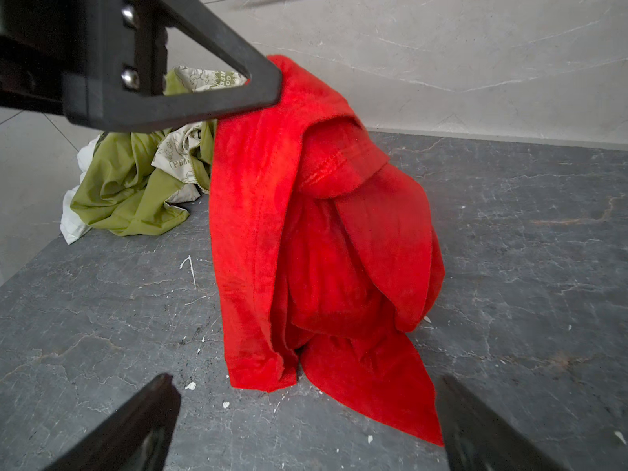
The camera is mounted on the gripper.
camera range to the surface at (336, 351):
289mm.
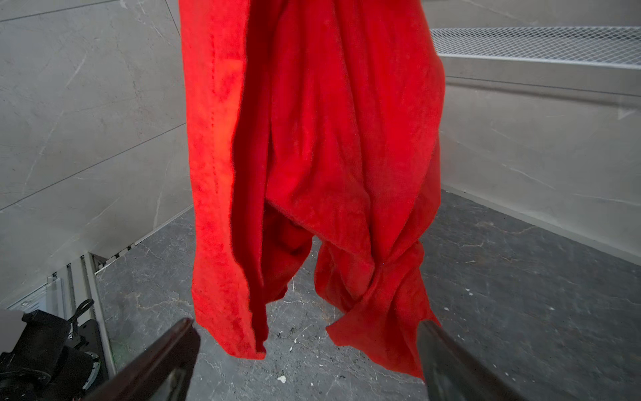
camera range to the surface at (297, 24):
98mm.
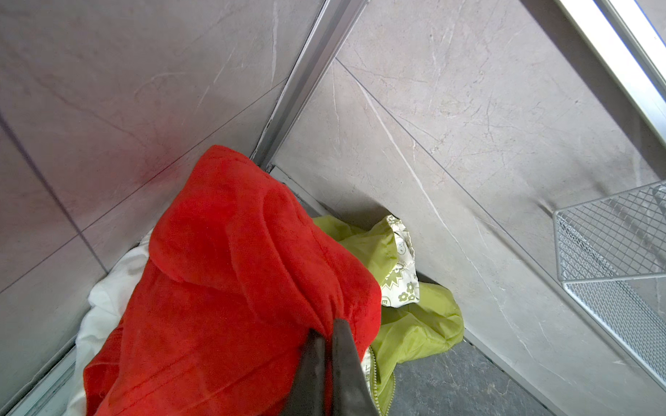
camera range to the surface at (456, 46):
264mm.
